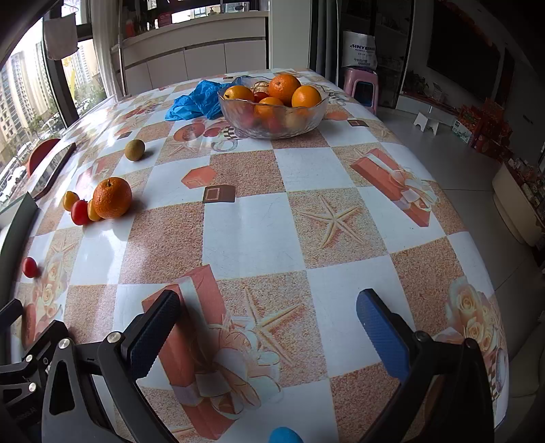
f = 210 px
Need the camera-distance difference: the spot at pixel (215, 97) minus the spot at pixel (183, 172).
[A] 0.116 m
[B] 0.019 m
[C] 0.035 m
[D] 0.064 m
D
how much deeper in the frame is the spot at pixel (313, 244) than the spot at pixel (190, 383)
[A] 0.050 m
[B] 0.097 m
A
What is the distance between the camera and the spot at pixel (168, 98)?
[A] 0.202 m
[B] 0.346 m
B
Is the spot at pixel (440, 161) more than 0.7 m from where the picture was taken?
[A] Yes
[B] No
A
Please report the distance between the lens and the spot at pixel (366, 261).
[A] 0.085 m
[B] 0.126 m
B
